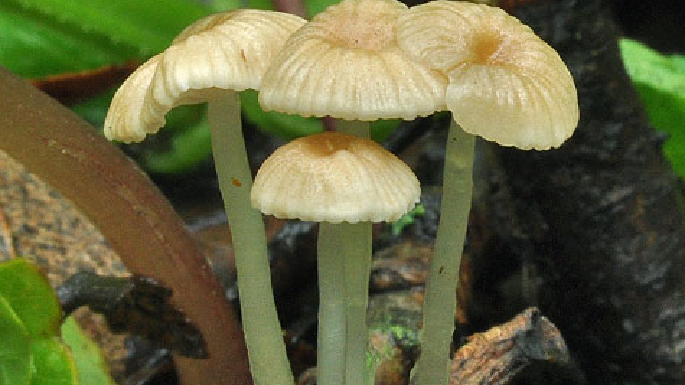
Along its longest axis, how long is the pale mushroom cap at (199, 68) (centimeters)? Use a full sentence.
The maximum extent of the pale mushroom cap at (199, 68) is roughly 1.2 centimeters.
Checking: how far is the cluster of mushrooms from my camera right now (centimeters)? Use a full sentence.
From where the picture was taken, the cluster of mushrooms is about 8.1 centimeters away.
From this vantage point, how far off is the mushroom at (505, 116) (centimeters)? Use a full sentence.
The camera sees the mushroom at (505, 116) at a depth of 8.1 centimeters.
